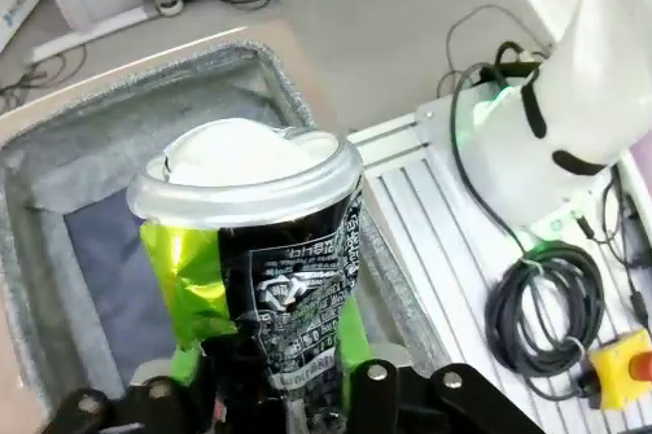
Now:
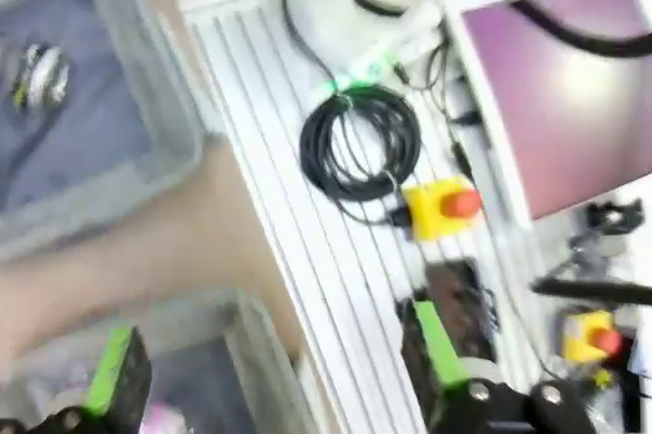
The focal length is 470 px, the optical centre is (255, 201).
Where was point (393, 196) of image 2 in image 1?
[579, 364]
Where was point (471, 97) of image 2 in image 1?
[643, 235]
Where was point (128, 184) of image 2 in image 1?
hidden
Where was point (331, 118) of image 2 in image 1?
[518, 287]
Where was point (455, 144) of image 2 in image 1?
[634, 293]
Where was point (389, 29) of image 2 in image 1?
[583, 185]
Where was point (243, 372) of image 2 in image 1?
out of view
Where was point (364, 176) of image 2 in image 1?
[551, 347]
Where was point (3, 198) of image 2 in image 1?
hidden
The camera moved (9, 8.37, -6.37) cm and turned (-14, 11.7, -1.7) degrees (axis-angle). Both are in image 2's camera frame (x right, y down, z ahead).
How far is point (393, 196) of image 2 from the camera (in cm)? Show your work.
Match in image 1: (579, 364)
Lens distortion: too large to triangulate
Depth by eye: about 59.3 cm
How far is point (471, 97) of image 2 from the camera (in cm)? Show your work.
Match in image 1: (643, 235)
Lens distortion: too large to triangulate
Depth by eye: about 62.2 cm
